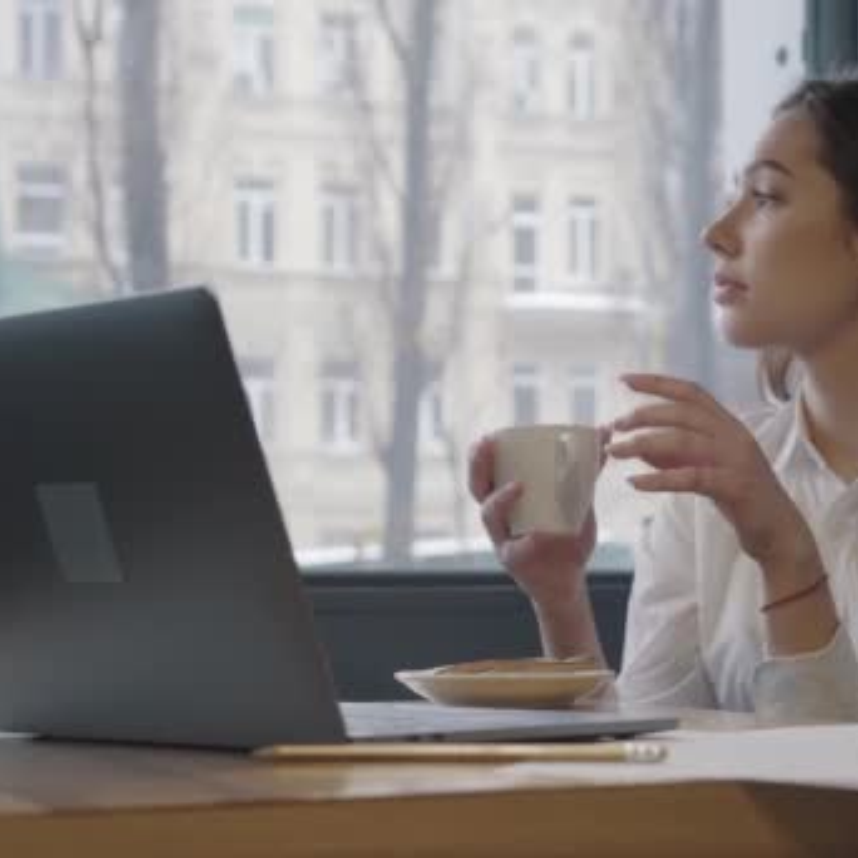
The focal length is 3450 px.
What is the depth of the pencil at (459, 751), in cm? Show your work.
Edge pixels: (255, 753), (666, 751)
Physical span across the view ≈ 18.2 cm
Span in pixels = √((666 − 255)² + (753 − 751)²) = 411 px
Distance = focal length × physical span / span in pixels = 3450 × 18.2 / 411 = 152.8 cm
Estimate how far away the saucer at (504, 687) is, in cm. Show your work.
Edge pixels: (396, 680), (611, 680)
Physical span across the view ≈ 12.0 cm
Span in pixels = 611 − 396 = 215 px
Distance = focal length × physical span / span in pixels = 3450 × 12.0 / 215 = 192.6 cm
